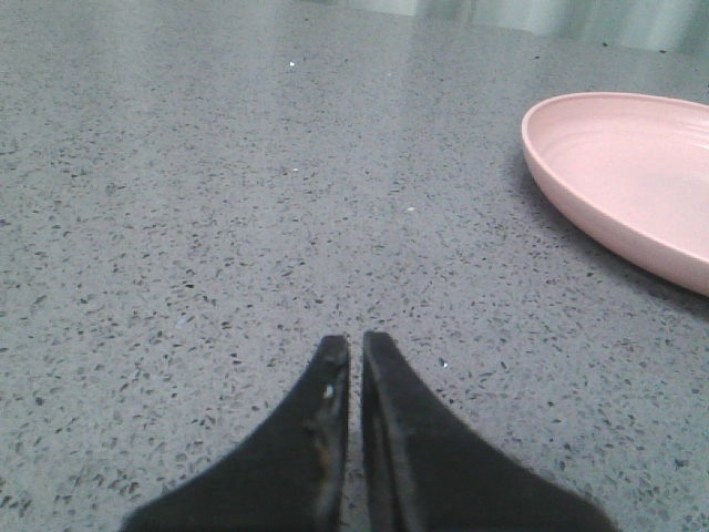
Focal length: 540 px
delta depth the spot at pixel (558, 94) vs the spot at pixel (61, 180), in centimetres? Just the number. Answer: 19.6
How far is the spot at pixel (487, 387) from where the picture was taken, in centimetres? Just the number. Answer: 17.6
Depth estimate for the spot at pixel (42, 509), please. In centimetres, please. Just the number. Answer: 12.8
